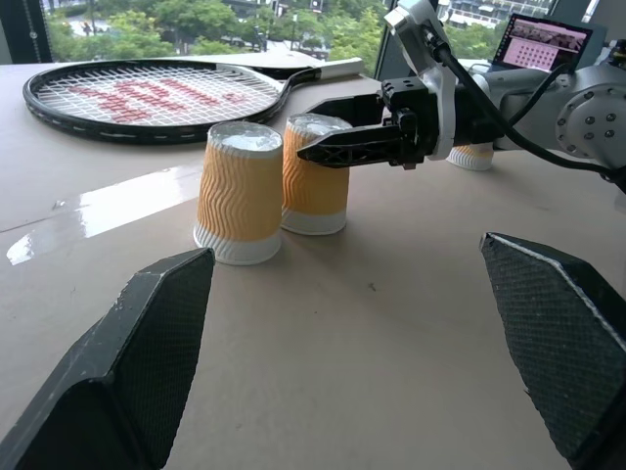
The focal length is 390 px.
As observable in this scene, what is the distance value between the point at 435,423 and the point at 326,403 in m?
0.058

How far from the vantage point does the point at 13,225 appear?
27.0 centimetres

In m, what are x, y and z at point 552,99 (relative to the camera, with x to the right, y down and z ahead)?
(0.182, -0.106, 0.294)

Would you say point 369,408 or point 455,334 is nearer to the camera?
point 369,408

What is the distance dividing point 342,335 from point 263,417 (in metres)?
0.072

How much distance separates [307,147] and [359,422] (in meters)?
0.177

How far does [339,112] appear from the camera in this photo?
32.8cm

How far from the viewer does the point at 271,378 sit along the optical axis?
0.676 feet

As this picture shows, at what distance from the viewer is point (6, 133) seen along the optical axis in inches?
14.69

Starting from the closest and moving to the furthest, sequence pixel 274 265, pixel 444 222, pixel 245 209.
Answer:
pixel 245 209
pixel 274 265
pixel 444 222

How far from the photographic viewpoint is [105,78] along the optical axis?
1.661ft

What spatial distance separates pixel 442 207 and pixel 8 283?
366 mm

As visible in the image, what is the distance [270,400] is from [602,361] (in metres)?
0.163

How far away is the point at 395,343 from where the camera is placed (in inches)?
9.50

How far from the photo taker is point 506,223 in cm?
39.8

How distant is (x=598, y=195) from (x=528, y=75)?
28.9 cm

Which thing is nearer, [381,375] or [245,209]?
[381,375]

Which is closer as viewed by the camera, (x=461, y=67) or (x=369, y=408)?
(x=369, y=408)

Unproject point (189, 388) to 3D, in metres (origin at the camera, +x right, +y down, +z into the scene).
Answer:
(-0.027, 0.032, 0.082)

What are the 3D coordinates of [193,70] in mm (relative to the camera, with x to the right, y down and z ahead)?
(-190, -262, 601)

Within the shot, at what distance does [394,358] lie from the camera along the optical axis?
231 millimetres

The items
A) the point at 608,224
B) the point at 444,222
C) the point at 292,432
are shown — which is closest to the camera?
the point at 292,432

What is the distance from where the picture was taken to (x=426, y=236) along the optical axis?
35.1 cm
